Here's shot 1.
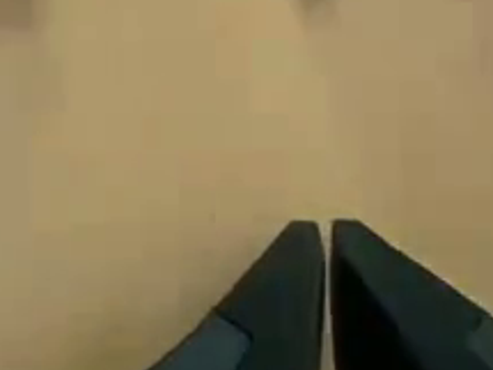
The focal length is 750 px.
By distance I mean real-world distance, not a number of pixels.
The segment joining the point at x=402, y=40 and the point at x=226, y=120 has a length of 3.5 centimeters.
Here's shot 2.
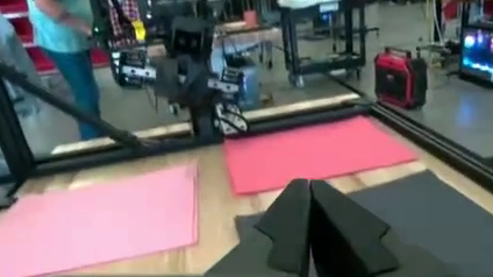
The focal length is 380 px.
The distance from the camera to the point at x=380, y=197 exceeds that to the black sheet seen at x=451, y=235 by 10.0 centimeters.
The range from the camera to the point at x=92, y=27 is 231.0 centimeters.
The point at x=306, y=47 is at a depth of 432.1 centimeters.
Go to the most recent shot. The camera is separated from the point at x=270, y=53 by 449.3 centimeters.
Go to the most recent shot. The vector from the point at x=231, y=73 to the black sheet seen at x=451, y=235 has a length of 38.3 centimeters.
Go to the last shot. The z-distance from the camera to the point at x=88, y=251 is 50.5 centimeters.
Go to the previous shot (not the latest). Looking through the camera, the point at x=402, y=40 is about 12.8 centimeters away.
